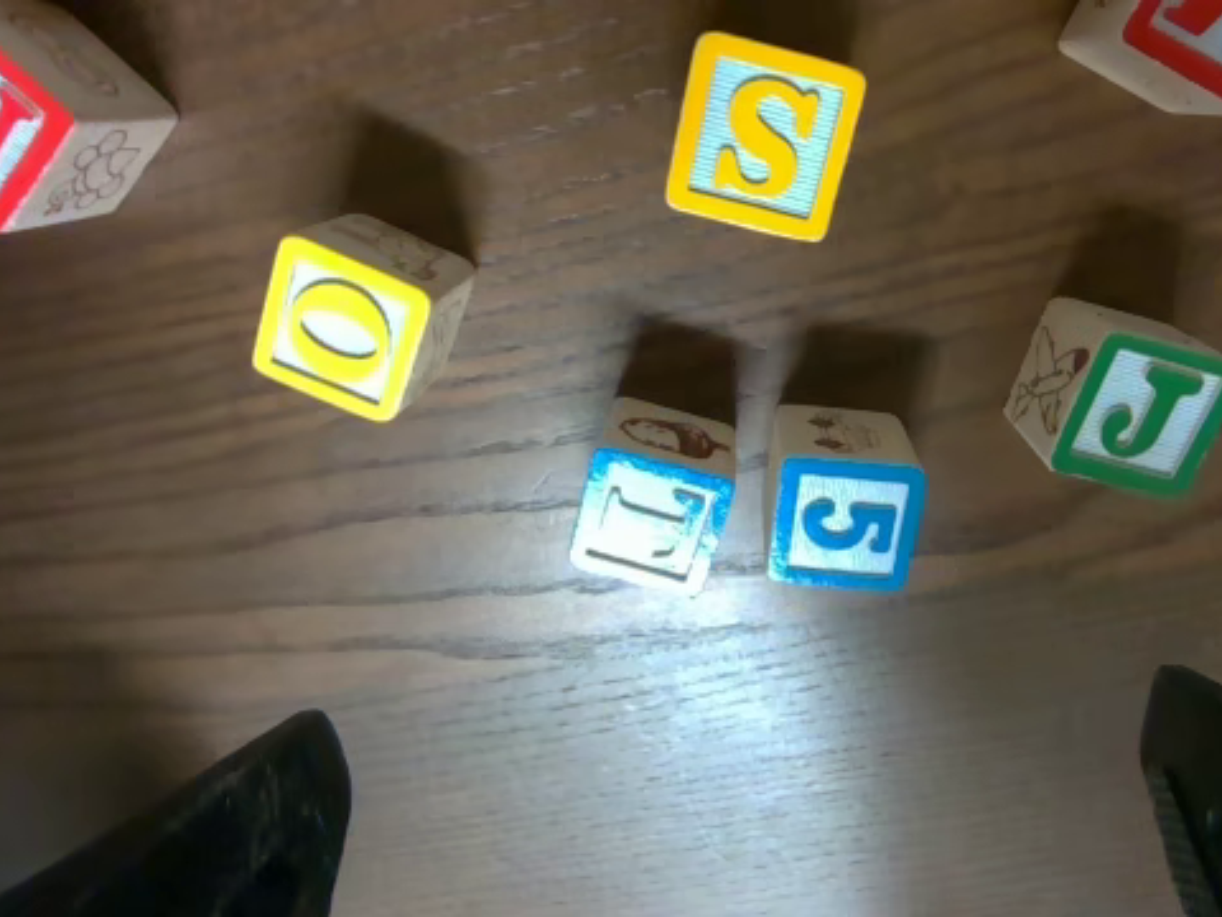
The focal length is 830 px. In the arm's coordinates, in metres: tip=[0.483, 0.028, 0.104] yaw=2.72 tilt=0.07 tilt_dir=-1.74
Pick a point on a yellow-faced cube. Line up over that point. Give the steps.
Yellow-faced cube: at (372, 289)
Spot straight below the gripper: (725, 485)
Error right in the image ≈ -0.066 m
Error up in the image ≈ 0.039 m
Image right, in the arm's axes = (cos(yaw), sin(yaw)) = (cos(2.72), sin(2.72)) = (-0.912, 0.409)
Image up, in the arm's axes = (-sin(yaw), cos(yaw)) = (-0.409, -0.912)
Move = error right * image right + error up * image up = -0.066 * (-0.912, 0.409) + 0.039 * (-0.409, -0.912) = (0.044, -0.063) m
Target = tip + move = (0.483, 0.028) + (0.044, -0.063) = (0.527, -0.035) m
Distance to move = sqrt(0.044^2 + (-0.063)^2) = 0.077 m
Lined up before moving (within 0.02 m)? 0.077 >= 0.02, so no
